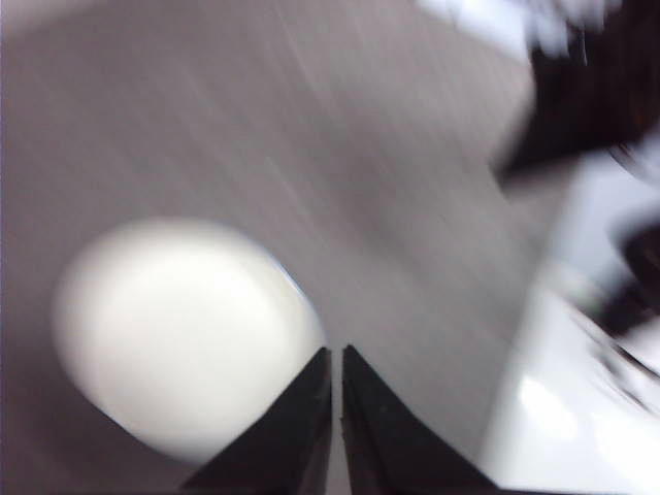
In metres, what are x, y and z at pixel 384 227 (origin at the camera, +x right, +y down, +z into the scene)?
(0.057, -0.025, 0.575)

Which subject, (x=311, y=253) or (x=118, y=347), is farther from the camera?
(x=311, y=253)

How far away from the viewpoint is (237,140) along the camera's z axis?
0.611 m

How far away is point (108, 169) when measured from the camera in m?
0.541

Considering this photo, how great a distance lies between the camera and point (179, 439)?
37.9 centimetres

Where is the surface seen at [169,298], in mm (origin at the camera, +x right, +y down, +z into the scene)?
(-162, 49, 453)

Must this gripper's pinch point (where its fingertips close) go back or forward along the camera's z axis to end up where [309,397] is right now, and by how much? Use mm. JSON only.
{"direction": "back", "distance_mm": 31}

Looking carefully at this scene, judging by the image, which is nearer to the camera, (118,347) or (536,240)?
(118,347)

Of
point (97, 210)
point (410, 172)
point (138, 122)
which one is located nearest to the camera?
point (97, 210)

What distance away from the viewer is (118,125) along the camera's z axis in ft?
1.902

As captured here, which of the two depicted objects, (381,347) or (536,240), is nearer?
(381,347)

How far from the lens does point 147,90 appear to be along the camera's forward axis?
2.048ft

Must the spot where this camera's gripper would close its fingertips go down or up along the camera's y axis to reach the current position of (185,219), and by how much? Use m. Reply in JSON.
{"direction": "up", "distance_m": 0.062}

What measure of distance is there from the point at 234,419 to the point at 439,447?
350 mm

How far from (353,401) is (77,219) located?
49.1cm

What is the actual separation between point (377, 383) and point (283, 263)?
1.371ft

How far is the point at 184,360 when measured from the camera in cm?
41.8

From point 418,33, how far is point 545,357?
24.99 inches

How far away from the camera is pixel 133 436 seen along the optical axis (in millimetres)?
376

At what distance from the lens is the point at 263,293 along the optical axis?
1.560 ft

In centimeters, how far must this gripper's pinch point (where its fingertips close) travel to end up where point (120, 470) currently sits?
32.4

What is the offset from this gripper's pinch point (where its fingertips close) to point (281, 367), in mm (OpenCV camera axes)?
(-53, 80, 308)

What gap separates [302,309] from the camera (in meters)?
0.475

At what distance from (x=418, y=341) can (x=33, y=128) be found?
501mm

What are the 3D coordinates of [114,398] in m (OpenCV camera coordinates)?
(-0.183, 0.124, 0.387)

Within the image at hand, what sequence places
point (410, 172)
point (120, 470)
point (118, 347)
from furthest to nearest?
point (410, 172)
point (118, 347)
point (120, 470)

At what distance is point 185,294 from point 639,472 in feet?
1.523
